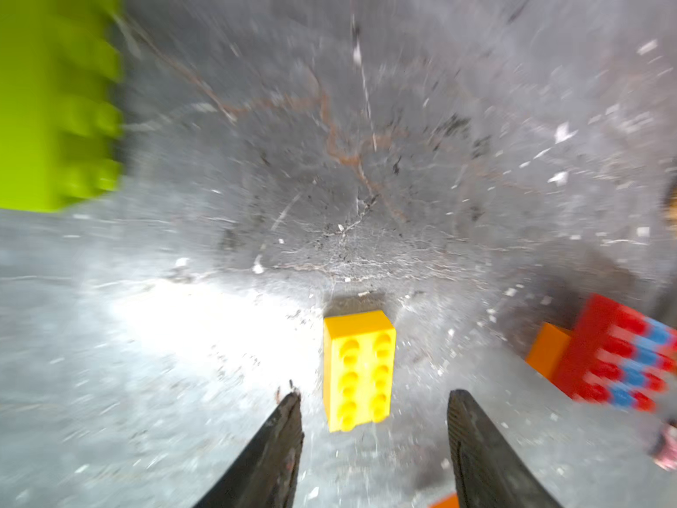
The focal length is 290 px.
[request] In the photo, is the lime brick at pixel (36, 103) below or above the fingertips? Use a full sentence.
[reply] The lime brick at pixel (36, 103) appears above the fingertips in the photo.
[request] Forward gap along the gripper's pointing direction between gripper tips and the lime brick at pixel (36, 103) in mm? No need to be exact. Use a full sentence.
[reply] Moving straight along its axis, the tool tip reaches the level of the lime brick at pixel (36, 103) after 16 mm.
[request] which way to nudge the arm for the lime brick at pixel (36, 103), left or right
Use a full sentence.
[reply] Relative to my fingers, the lime brick at pixel (36, 103) is on my left.
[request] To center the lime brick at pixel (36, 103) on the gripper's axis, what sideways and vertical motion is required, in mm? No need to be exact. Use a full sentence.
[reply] The in-plane displacement from the gripper axis to the lime brick at pixel (36, 103) amounts to 83 mm to the left and 85 mm up.
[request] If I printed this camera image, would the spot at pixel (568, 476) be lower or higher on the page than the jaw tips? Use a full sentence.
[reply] In the camera image, the spot at pixel (568, 476) appears lower than the jaw tips.
